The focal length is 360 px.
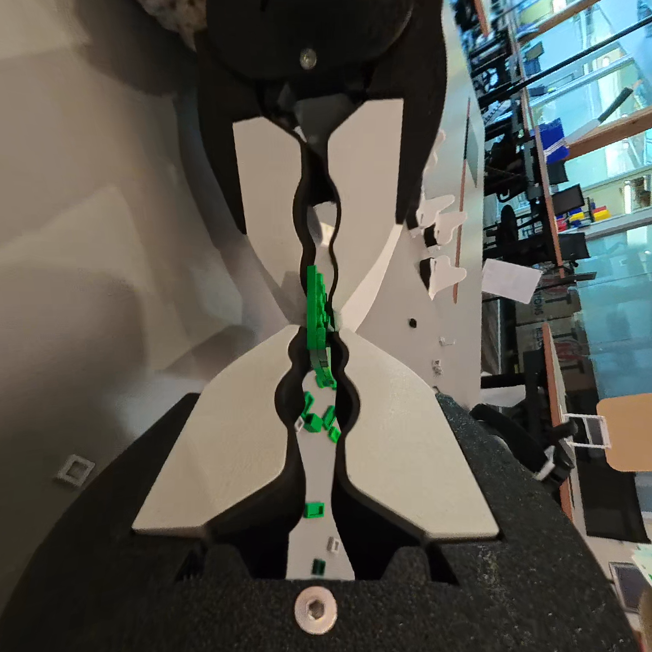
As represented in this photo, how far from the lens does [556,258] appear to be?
115.27 inches

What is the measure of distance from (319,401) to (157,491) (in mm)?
167

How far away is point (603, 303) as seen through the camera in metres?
4.507

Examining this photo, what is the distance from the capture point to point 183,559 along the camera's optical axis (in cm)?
5.5

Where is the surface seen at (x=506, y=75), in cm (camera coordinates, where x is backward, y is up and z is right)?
(-469.7, 295.5, 216.0)

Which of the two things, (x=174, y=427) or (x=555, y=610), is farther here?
(x=174, y=427)

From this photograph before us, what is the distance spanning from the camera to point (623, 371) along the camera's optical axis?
385.8cm

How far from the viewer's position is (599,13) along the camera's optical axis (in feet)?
18.012

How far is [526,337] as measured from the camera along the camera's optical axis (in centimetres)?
485.6

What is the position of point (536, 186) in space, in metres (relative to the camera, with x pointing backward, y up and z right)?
(-3.034, 1.081, 1.670)

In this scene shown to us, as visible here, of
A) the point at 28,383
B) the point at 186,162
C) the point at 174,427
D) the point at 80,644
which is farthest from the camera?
the point at 186,162

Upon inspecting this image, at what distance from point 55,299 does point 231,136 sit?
0.289 feet

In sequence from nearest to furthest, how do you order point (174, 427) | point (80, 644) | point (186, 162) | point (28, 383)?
point (80, 644), point (174, 427), point (28, 383), point (186, 162)

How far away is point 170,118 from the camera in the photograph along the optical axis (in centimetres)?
18.1

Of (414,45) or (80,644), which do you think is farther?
(414,45)

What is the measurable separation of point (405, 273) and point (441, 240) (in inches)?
8.17

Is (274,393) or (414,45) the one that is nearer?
(274,393)

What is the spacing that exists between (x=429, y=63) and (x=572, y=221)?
17.743 feet

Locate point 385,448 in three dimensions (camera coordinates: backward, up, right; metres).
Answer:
(-0.077, -0.027, 0.013)

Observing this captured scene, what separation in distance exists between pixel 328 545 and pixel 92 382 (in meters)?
0.163

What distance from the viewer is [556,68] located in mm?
3896

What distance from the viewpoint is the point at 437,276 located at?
51.6cm

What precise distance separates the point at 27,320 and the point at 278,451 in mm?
98
